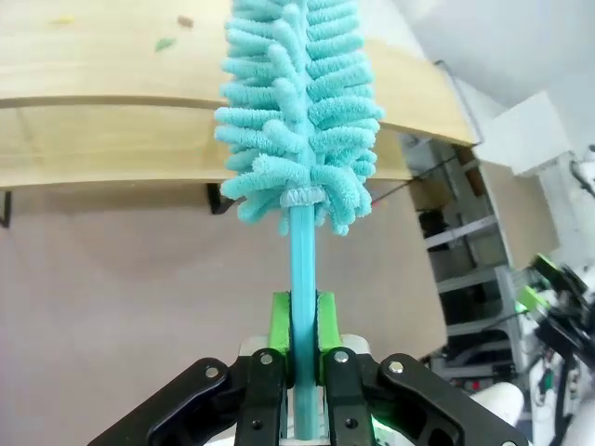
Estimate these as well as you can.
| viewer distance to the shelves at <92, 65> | 24.6 cm. |
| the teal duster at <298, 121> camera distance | 11.4 cm. |
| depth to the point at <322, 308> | 12.9 cm. |
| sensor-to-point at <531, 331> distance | 150.3 cm. |
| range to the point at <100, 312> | 47.4 cm. |
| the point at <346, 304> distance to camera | 73.2 cm. |
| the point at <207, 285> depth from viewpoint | 58.7 cm. |
